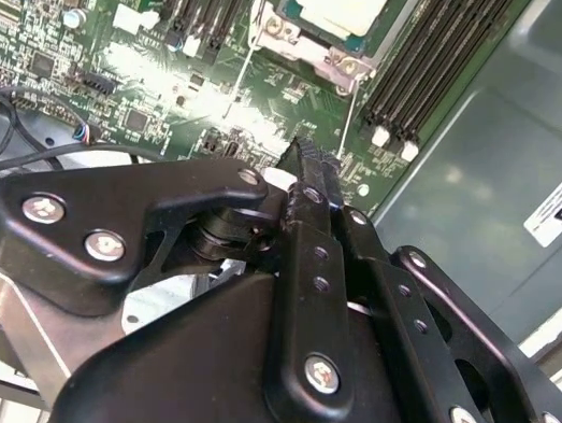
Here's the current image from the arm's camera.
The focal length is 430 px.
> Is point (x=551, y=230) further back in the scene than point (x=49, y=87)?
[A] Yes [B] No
B
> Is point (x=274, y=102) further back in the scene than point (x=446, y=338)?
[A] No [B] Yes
B
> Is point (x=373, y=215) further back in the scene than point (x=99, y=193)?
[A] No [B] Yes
B
